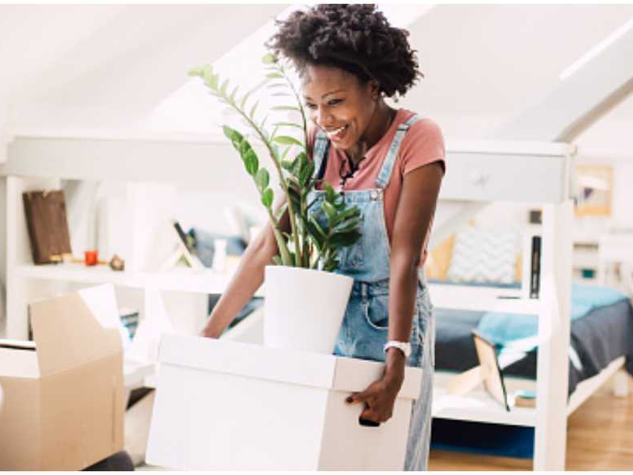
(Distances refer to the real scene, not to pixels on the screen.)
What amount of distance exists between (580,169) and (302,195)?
4.82m

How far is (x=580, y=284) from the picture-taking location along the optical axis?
208 inches

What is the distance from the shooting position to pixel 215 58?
3787 mm

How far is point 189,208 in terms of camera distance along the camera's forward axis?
588 cm

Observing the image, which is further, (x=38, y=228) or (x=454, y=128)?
(x=454, y=128)

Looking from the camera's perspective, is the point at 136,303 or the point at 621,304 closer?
the point at 136,303

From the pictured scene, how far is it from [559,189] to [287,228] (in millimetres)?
1370

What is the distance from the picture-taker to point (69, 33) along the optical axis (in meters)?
3.04

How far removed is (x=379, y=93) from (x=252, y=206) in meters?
4.19

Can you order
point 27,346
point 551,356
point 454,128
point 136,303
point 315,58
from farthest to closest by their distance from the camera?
point 454,128
point 136,303
point 551,356
point 27,346
point 315,58

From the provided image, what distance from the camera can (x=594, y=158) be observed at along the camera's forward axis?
626cm

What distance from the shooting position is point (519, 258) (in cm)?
592

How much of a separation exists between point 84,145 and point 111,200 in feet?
1.96

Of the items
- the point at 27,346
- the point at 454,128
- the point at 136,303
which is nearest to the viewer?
the point at 27,346

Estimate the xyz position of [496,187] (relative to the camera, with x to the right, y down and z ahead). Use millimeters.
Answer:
(532, -149, 3043)

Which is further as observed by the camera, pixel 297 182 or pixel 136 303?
pixel 136 303

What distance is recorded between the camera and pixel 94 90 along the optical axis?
364 cm

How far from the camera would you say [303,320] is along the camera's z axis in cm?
168

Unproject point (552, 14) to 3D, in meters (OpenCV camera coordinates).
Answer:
(1.26, -1.19, 5.50)

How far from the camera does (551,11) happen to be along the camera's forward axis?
5.49 meters

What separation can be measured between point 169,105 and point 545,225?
6.18 feet

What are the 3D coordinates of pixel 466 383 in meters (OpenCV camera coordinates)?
(0.49, 0.48, 3.41)

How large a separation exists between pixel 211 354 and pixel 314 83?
1.53ft
